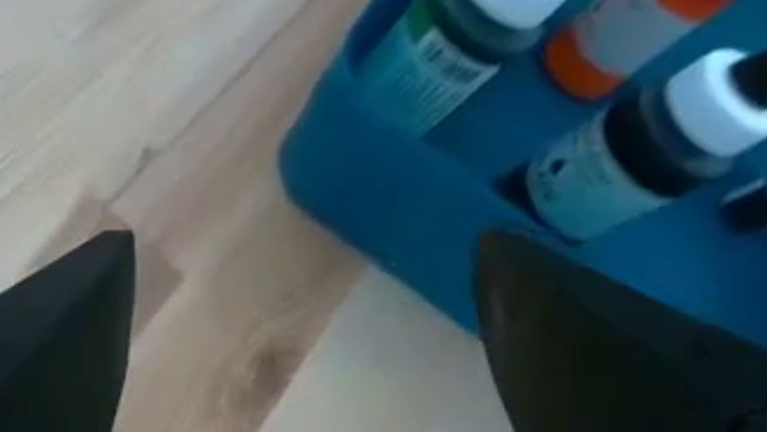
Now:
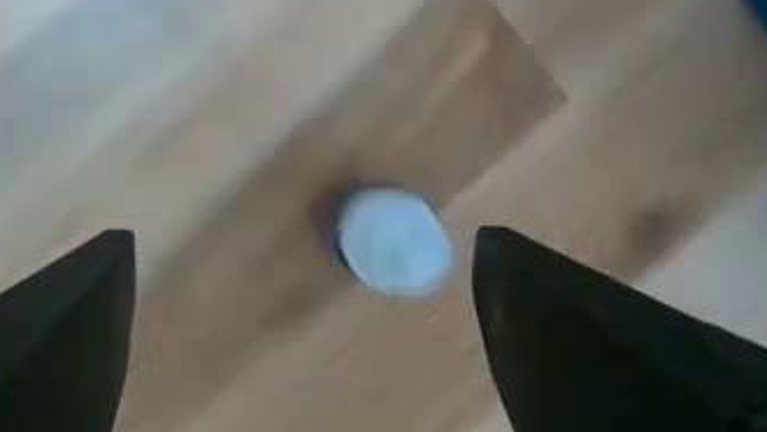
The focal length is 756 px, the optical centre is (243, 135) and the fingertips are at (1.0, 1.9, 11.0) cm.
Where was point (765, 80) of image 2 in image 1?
[314, 251]
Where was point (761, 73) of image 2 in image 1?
[310, 248]
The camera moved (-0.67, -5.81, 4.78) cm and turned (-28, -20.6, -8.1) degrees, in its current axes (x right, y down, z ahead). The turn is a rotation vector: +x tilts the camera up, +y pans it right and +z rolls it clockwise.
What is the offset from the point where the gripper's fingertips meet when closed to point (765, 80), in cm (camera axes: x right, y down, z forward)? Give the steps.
In image 1: (314, 251)
Lens distortion: small
With the camera's turn undone = (314, 251) rotated by (28, 20.6, 8.1) degrees = (635, -108)
Parallax in y = -108 - 80 = -188 px
Pixels from centre = -108 - 135 = -243 px
Depth = (focal length · move down - pixels from centre · move ahead) / parallax = (756 · (-5.81) - (-243) · 4.78) / (-188) = (-4392.36 - (-1161.54)) / (-188) = -3230.82 / (-188) = 17.2 cm
Right of the camera ≈ 12.1 cm
Down from the camera ≈ -1.3 cm
From the fingertips = (right, down, depth) - fingertips = (12.1, -1.3, 17.2) - (1.0, 1.9, 11.0) = (11.1, -3.2, 6.2) cm
Would closing now pinch that exact spot? no
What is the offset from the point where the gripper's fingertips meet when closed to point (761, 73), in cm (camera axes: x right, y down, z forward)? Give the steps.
In image 1: (310, 248)
Lens distortion: small
With the camera's turn undone = (310, 248) rotated by (28, 20.6, 8.1) degrees = (631, -112)
Parallax in y = -112 - 73 = -185 px
Pixels from centre = -112 - 135 = -247 px
Depth = (focal length · move down - pixels from centre · move ahead) / parallax = (756 · (-5.81) - (-247) · 4.78) / (-185) = (-4392.36 - (-1180.66)) / (-185) = -3211.7 / (-185) = 17.4 cm
Right of the camera ≈ 12.1 cm
Down from the camera ≈ -1.4 cm
From the fingertips = (right, down, depth) - fingertips = (12.1, -1.4, 17.4) - (1.0, 1.9, 11.0) = (11.1, -3.3, 6.4) cm
Would closing now pinch that exact spot? no
